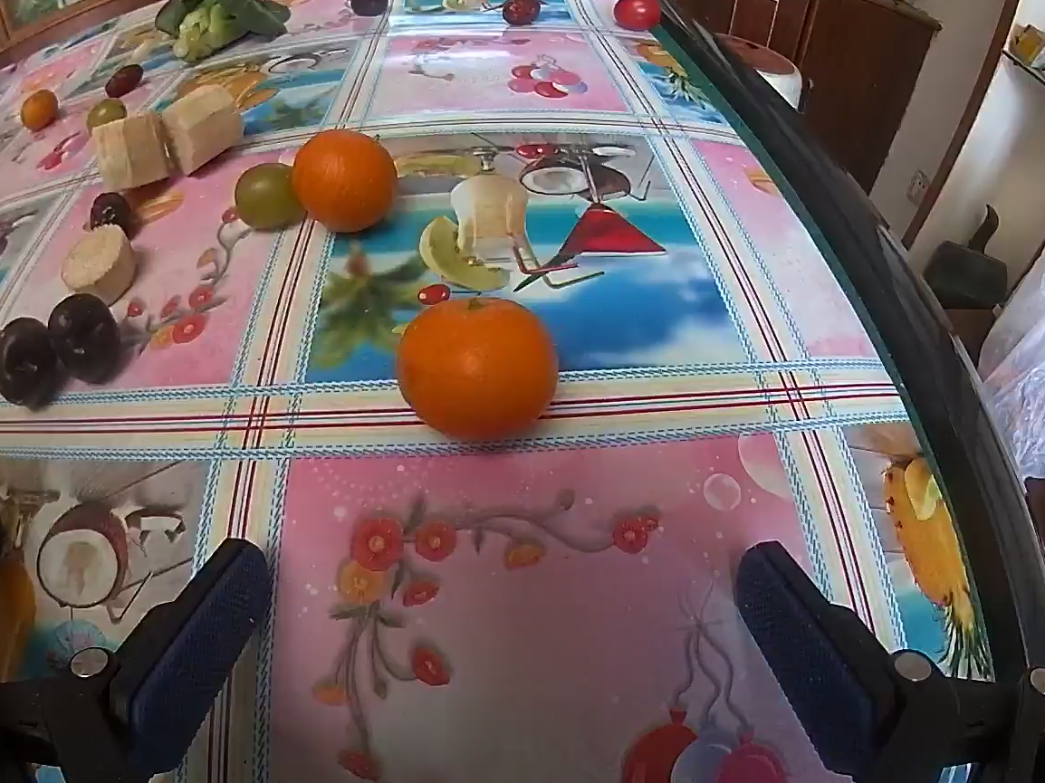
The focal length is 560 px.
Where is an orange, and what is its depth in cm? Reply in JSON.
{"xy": [474, 361], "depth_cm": 10.9}
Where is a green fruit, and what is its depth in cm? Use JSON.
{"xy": [268, 202], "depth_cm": 16.9}
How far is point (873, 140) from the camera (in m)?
1.12
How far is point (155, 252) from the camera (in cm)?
17.6
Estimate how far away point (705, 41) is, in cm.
29.2
